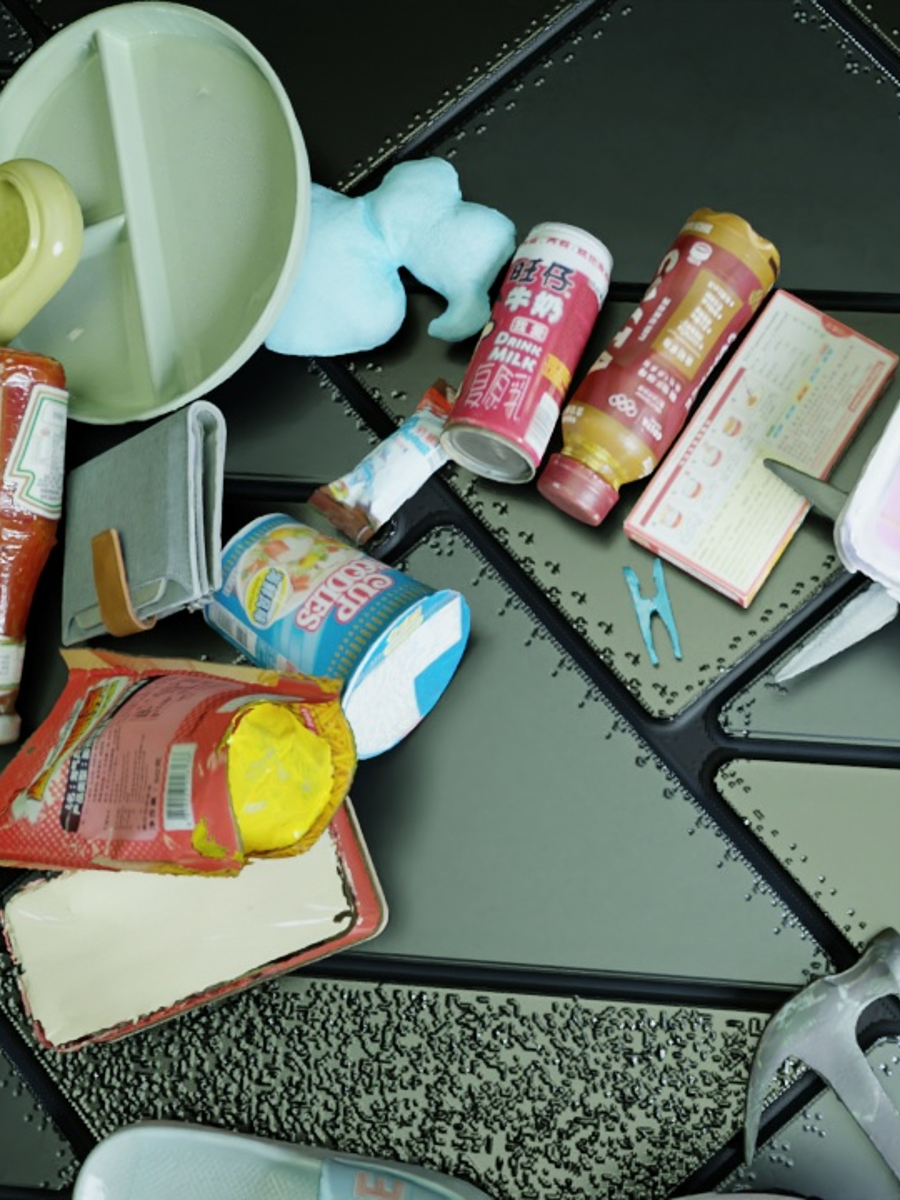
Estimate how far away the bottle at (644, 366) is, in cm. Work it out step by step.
Edge pixels: (748, 222), (560, 510)
True size ~ 18.2 cm
Size in pixels = sqrt((748 - 560)**2 + (510 - 222)**2) = 344 px
Focal length ~ 1530 px
Distance = focal length * true size / size in pixels = 1530 * 18.2 / 344 = 80.9 cm
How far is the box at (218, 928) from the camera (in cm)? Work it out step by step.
Edge pixels: (16, 977), (378, 877)
True size ~ 18.6 cm
Size in pixels = sqrt((378 - 16)**2 + (977 - 877)**2) = 376 px
Distance = focal length * true size / size in pixels = 1530 * 18.6 / 376 = 75.7 cm
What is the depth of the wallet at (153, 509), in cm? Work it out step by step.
Edge pixels: (210, 403), (66, 645)
True size ~ 14.5 cm
Size in pixels = sqrt((210 - 66)**2 + (645 - 403)**2) = 282 px
Distance = focal length * true size / size in pixels = 1530 * 14.5 / 282 = 78.7 cm
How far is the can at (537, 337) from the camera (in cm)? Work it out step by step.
Edge pixels: (578, 227), (482, 478)
True size ~ 14.2 cm
Size in pixels = sqrt((578 - 482)**2 + (478 - 227)**2) = 269 px
Distance = focal length * true size / size in pixels = 1530 * 14.2 / 269 = 80.8 cm
